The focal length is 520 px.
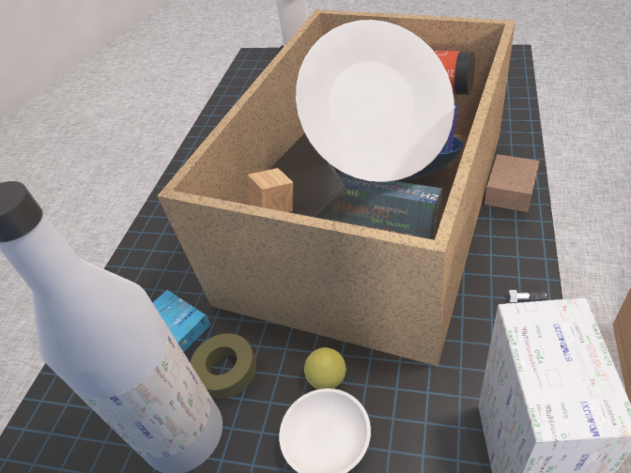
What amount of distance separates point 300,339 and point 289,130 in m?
0.28

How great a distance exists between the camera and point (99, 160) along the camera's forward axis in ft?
7.57

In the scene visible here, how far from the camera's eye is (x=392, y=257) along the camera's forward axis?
41.2cm

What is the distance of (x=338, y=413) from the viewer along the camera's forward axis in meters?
0.48

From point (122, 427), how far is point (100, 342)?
0.10m

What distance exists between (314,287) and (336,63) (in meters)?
0.23

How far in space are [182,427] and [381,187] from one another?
30.0 centimetres

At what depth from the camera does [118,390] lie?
0.36m

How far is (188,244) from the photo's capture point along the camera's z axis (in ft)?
1.70

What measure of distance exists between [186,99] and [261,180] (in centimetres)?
223.4

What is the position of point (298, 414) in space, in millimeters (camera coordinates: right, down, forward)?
(-15, 163, 479)

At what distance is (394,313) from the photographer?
46.9 centimetres

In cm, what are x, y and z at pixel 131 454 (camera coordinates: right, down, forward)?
(-16.9, 20.2, 49.2)

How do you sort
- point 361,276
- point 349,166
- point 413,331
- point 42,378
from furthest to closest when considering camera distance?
point 42,378
point 349,166
point 413,331
point 361,276

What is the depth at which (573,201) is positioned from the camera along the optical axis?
1753mm

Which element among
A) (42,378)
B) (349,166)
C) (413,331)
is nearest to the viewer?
(413,331)

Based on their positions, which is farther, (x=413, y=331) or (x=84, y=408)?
(x=84, y=408)

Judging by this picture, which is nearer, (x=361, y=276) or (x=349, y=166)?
(x=361, y=276)

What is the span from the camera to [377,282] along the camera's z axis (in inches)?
17.47

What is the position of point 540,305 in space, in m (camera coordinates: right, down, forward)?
(0.155, 0.047, 0.351)

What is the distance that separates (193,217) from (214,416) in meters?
0.18

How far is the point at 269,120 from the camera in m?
0.62
